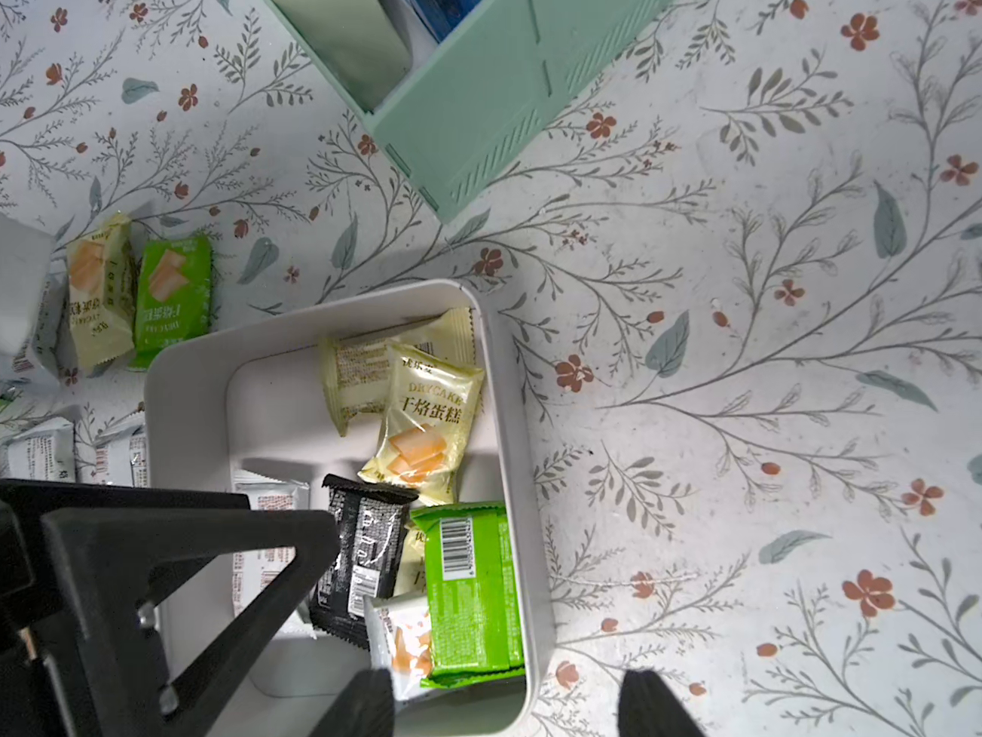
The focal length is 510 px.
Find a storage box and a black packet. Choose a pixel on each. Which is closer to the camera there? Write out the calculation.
Storage box: at (234, 386), depth ≈ 31.8 cm
Black packet: at (369, 508), depth ≈ 26.9 cm
Compare the depths: 26.9 < 31.8
Answer: black packet
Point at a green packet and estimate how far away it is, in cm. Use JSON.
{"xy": [173, 298], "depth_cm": 31.8}
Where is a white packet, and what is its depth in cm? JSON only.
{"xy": [269, 493], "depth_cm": 29.8}
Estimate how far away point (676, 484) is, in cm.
25.2
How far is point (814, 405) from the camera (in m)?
0.240
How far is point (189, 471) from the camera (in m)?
0.285
